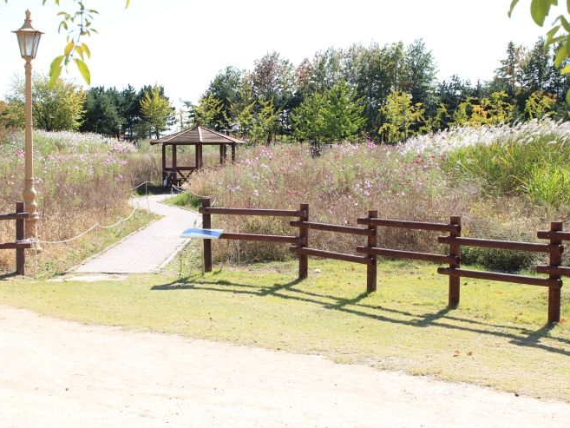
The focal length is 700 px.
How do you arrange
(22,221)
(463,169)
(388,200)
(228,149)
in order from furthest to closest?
(228,149), (463,169), (388,200), (22,221)

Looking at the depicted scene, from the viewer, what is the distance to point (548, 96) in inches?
2084

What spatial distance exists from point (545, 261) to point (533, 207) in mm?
2336

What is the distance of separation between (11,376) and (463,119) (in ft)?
138

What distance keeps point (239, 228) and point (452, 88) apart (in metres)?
52.6

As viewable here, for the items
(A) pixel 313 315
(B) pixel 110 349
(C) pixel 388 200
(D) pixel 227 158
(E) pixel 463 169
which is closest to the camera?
(B) pixel 110 349

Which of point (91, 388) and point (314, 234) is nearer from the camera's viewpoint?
point (91, 388)

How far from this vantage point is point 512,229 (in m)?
12.7

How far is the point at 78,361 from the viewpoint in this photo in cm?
694

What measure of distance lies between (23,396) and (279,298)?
5273mm

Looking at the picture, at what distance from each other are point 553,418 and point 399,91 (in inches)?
2158

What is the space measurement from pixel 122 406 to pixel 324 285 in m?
6.21

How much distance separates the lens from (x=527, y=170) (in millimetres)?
16321

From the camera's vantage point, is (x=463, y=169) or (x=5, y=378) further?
(x=463, y=169)

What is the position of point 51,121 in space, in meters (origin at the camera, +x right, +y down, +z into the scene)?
(-18.58, -7.39, 55.54)

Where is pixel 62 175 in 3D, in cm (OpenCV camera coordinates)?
(-655, -112, 2048)

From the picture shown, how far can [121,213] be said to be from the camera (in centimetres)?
1909

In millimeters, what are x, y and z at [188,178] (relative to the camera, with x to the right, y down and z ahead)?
(-4053, -1497, 29325)

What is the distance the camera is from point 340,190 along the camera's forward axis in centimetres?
1646

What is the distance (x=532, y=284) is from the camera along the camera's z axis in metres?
8.81

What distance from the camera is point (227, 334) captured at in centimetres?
825

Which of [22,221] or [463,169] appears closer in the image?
[22,221]

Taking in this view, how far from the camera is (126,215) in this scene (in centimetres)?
1912
